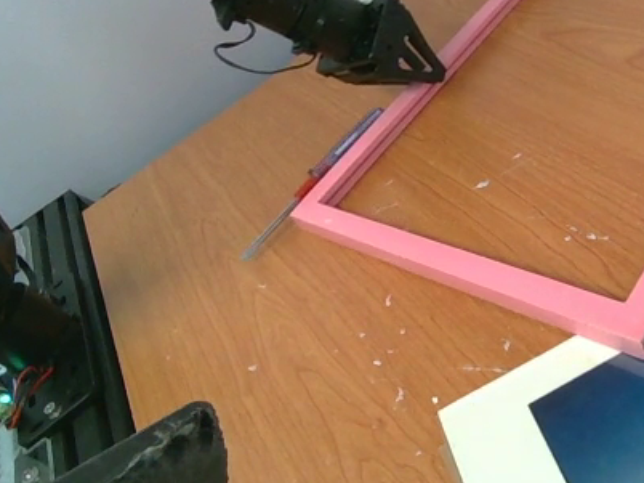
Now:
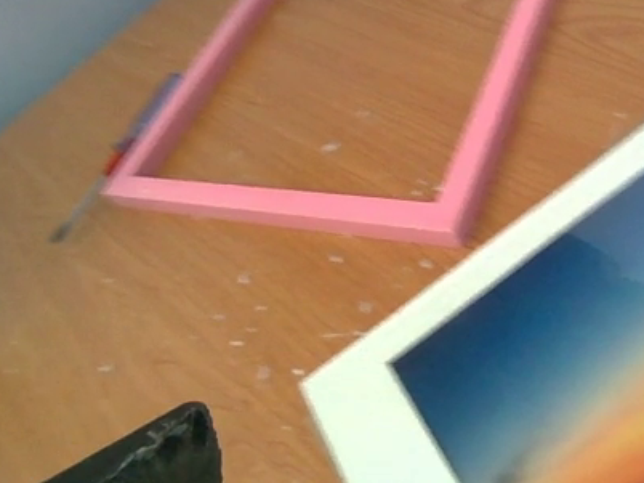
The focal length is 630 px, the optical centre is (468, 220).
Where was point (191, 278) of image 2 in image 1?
[339, 294]
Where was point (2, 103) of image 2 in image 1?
[186, 117]
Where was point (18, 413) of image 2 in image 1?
[172, 396]
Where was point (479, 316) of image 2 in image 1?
[627, 371]
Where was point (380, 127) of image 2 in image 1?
[534, 171]
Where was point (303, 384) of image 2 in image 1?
[439, 412]
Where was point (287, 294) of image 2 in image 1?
[430, 322]
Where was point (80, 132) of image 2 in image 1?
[251, 148]
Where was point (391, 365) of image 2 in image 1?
[529, 406]
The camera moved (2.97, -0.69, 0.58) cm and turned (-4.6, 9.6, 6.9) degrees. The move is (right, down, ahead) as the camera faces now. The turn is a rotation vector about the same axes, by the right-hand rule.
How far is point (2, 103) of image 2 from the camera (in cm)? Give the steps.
In image 1: (186, 117)
Lens distortion: too large to triangulate
Estimated depth ≈ 74.6 cm
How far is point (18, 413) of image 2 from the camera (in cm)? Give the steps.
In image 1: (172, 396)
Lens distortion: too large to triangulate
Estimated depth ≈ 43.7 cm
